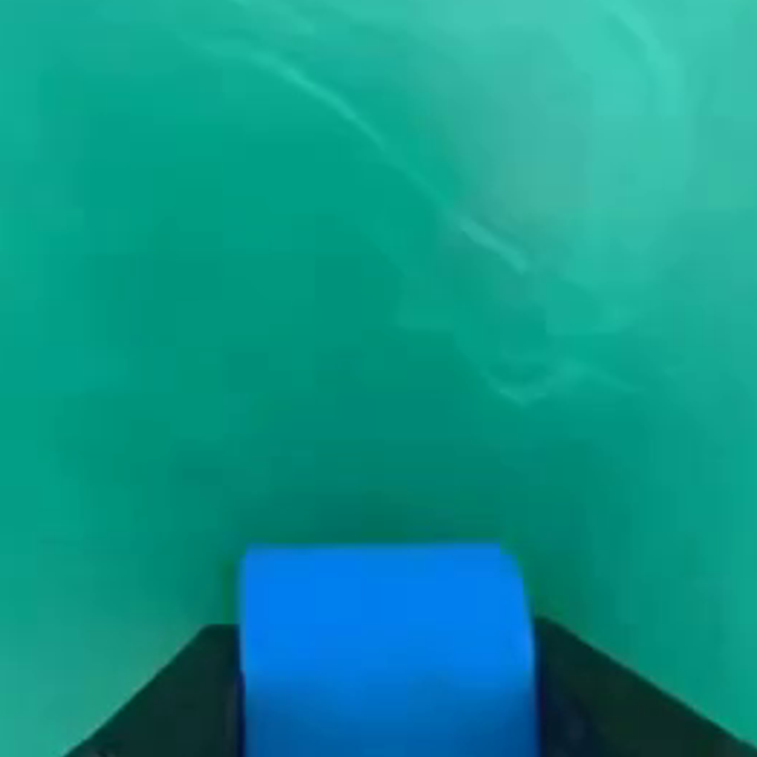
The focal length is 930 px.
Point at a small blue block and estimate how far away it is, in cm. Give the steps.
Position in the image: (388, 628)
Endpoints: (245, 708), (536, 703)
Span in pixels = sqrt((536 - 245)^2 + (708 - 703)^2) = 291 px
Actual span ≈ 2.8 cm
Distance from the camera = focal length * actual span / span in pixels = 930 * 2.8 / 291 = 8.9 cm
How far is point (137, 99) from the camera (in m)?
0.099
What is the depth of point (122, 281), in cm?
10.6
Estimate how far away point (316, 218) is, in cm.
10.3
